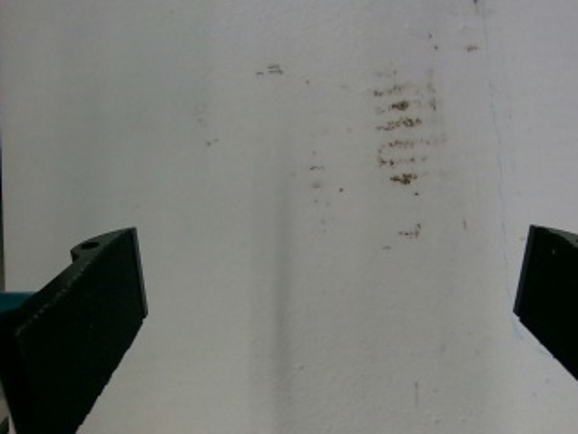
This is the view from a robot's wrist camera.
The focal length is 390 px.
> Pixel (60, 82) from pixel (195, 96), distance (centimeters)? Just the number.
8.1
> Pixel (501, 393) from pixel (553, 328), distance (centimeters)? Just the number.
19.0
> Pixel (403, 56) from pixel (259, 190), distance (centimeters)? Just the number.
12.4
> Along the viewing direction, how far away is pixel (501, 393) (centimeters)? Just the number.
24.2
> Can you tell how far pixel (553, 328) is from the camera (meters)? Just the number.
0.087
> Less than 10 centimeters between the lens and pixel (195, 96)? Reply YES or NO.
NO.
